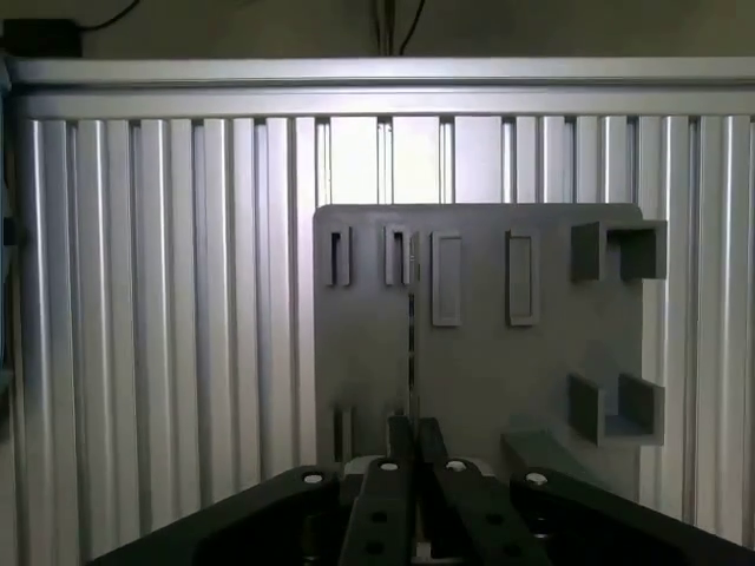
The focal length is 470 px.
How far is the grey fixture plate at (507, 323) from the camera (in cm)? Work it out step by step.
Real size ≈ 20.4 cm
Edge pixels: (316, 350), (639, 350)
Size in pixels = 639 - 316 = 323 px
Depth = focal length × real size / size in pixels = 470 × 20.4 / 323 = 29.7 cm
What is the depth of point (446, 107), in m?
0.294
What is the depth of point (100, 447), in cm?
29.8
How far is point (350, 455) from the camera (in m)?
0.277
